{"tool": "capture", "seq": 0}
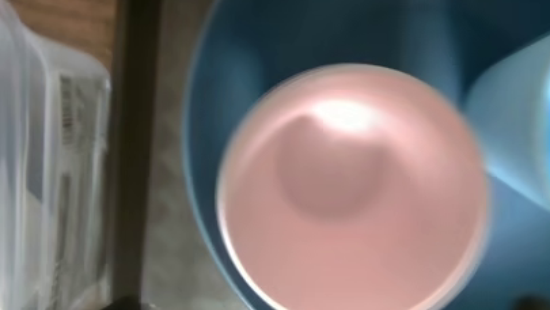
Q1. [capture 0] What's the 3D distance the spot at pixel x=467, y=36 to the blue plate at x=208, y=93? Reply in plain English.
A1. The distance separating the spot at pixel x=467, y=36 and the blue plate at x=208, y=93 is roughly 123 mm.

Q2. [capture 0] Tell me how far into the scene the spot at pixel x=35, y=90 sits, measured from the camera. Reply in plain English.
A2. Measured from the camera, the spot at pixel x=35, y=90 is 125 mm away.

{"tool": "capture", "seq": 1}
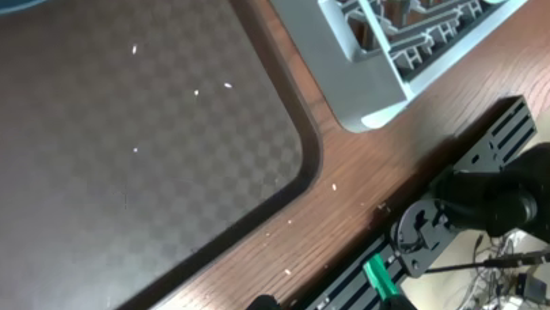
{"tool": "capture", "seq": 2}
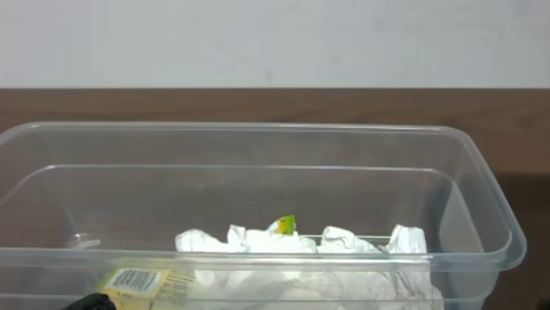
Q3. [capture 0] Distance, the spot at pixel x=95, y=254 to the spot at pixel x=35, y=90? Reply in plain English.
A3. The straight-line distance between the spot at pixel x=95, y=254 and the spot at pixel x=35, y=90 is 91 mm.

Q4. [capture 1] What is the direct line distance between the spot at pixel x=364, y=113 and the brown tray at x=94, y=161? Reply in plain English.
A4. The segment joining the spot at pixel x=364, y=113 and the brown tray at x=94, y=161 has a length of 229 mm.

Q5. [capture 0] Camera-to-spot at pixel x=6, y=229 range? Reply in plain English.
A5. The distance between the lens and the spot at pixel x=6, y=229 is 116 mm.

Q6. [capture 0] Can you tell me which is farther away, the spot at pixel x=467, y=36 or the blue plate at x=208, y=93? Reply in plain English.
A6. Depth comparison of the spot at pixel x=467, y=36 and the blue plate at x=208, y=93: the farther is the spot at pixel x=467, y=36.

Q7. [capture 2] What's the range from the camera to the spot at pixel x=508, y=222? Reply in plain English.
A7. Looking through the camera, the spot at pixel x=508, y=222 is about 211 mm away.

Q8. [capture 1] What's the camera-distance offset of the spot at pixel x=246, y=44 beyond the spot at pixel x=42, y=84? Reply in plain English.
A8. Taking the spot at pixel x=42, y=84 as the reference, the spot at pixel x=246, y=44 is farther away by 72 mm.

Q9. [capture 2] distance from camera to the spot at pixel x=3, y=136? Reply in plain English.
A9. The camera sees the spot at pixel x=3, y=136 at a depth of 315 mm.

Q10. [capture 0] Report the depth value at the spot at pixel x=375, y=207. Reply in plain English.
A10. The scene depth at the spot at pixel x=375, y=207 is 135 mm.

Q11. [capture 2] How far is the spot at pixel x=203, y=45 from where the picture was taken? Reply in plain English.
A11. The camera sees the spot at pixel x=203, y=45 at a depth of 598 mm.

